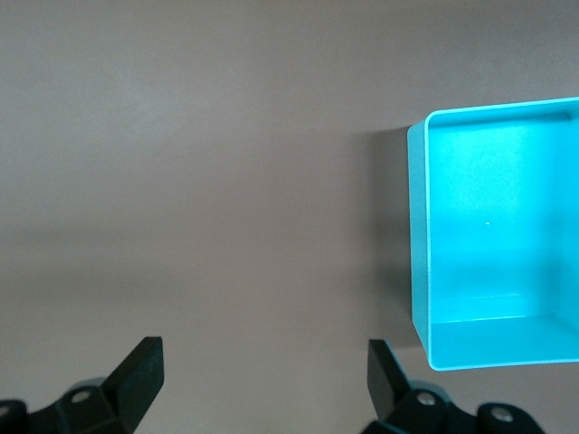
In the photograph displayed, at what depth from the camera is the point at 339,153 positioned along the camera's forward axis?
1.617 ft

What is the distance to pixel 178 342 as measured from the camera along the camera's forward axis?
557mm

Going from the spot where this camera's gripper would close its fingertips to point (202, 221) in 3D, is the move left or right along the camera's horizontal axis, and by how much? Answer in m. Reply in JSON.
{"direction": "left", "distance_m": 0.121}

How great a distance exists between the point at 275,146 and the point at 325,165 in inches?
2.98

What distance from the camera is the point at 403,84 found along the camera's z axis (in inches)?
18.62

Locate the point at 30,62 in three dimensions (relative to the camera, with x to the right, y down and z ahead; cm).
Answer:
(-36.2, -21.6, 48.1)

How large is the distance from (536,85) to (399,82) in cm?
18.4

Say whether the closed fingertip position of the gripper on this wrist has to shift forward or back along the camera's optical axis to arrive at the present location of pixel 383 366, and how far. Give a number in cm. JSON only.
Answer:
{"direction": "back", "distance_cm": 4.0}

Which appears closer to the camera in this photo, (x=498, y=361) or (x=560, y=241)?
(x=498, y=361)

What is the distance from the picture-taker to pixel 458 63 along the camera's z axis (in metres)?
0.47

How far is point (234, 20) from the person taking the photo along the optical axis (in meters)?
0.46

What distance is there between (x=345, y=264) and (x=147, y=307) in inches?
12.43

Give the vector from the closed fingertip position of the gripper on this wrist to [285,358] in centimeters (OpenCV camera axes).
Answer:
(0.1, 16.4, 39.3)

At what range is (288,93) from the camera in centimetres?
47.9

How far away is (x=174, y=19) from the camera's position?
46.5 cm

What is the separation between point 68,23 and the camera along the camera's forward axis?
18.49 inches

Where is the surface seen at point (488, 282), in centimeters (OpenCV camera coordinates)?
(29.5, 9.7, 52.3)

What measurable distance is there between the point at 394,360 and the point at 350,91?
0.42m

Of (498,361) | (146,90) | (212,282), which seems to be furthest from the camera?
(212,282)

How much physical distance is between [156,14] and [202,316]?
0.44 metres

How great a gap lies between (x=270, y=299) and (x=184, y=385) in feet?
0.69

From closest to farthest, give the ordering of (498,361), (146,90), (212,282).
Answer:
1. (498,361)
2. (146,90)
3. (212,282)

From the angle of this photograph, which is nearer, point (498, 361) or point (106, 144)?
point (498, 361)

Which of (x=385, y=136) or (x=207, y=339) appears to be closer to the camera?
(x=385, y=136)

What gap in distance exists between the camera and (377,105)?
47.9 centimetres

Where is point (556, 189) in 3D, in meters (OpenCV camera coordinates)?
(0.378, -0.041, 0.494)

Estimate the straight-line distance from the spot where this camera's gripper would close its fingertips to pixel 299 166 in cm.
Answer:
36.0
